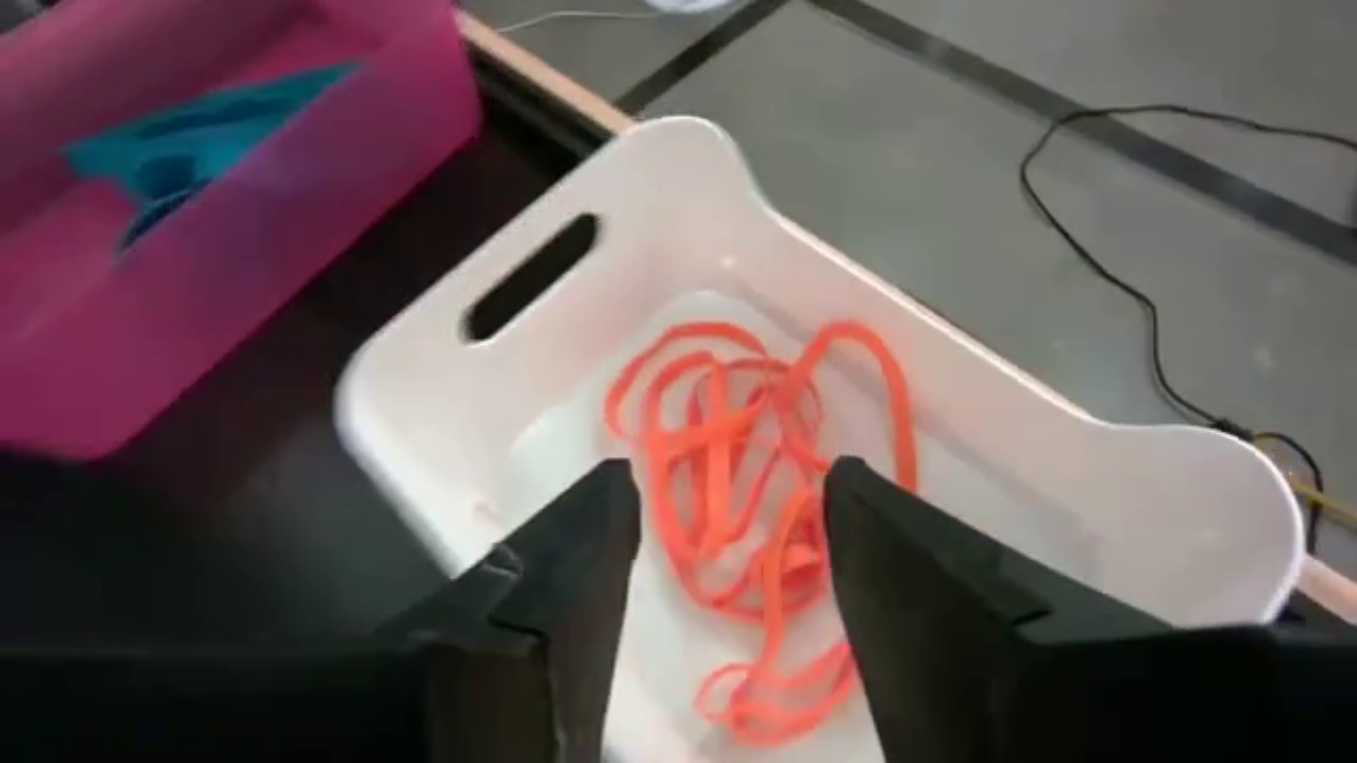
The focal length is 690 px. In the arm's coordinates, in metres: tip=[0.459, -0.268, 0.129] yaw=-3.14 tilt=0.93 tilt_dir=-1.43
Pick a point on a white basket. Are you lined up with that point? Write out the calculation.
White basket: at (1152, 509)
Going straight down, the gripper lands at: (777, 638)
Gap right in the picture ~ 0.088 m
Gap up in the picture ~ 0.015 m
Picture right, in the arm's axes = (cos(yaw), sin(yaw)) = (cos(-3.14), sin(-3.14)) = (-1.000, -0.002)
Picture up, in the arm's axes = (-sin(yaw), cos(yaw)) = (0.002, -1.000)
Move = gap right * picture right + gap up * picture up = 0.088 * (-1.000, -0.002) + 0.015 * (0.002, -1.000) = (-0.088, -0.015) m
New position = tip + move = (0.459, -0.268) + (-0.088, -0.015) = (0.371, -0.283) m
Length of the move = sqrt((-0.088)**2 + (-0.015)**2) = 0.089 m
Lined up (within 0.02 m)? 0.089 >= 0.02, so no
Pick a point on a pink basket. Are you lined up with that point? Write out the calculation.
Pink basket: at (119, 325)
Going straight down, the gripper lands at: (777, 638)
Gap right in the picture ~ -0.228 m
Gap up in the picture ~ 0.103 m
Picture right, in the arm's axes = (cos(yaw), sin(yaw)) = (cos(-3.14), sin(-3.14)) = (-1.000, -0.002)
Picture up, in the arm's axes = (-sin(yaw), cos(yaw)) = (0.002, -1.000)
Move = gap right * picture right + gap up * picture up = -0.228 * (-1.000, -0.002) + 0.103 * (0.002, -1.000) = (0.228, -0.103) m
New position = tip + move = (0.459, -0.268) + (0.228, -0.103) = (0.687, -0.371) m
Length of the move = sqrt(0.228**2 + (-0.103)**2) = 0.250 m
Lined up (within 0.02 m)? 0.250 >= 0.02, so no
